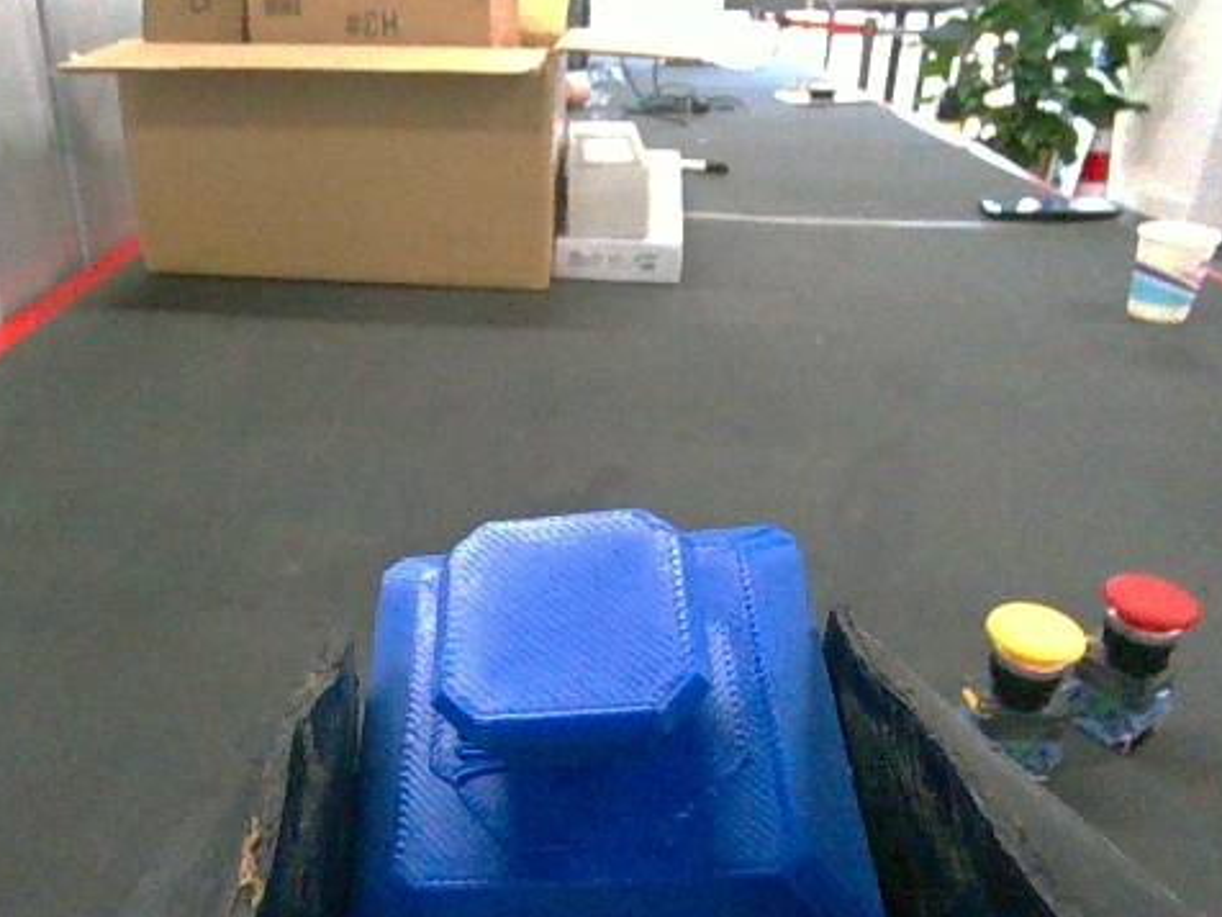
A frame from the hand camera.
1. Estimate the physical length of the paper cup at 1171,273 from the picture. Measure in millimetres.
101 mm or so.
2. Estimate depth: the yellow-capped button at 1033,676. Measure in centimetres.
It's roughly 44.6 cm from the lens.
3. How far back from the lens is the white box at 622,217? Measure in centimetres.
Roughly 113.5 cm from the viewpoint.
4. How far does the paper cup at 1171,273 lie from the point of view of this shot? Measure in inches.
Approximately 40.6 in.
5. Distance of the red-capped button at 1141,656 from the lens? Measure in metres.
It's roughly 0.473 m from the lens.
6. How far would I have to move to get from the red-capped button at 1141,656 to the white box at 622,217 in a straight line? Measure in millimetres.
That's roughly 765 mm.
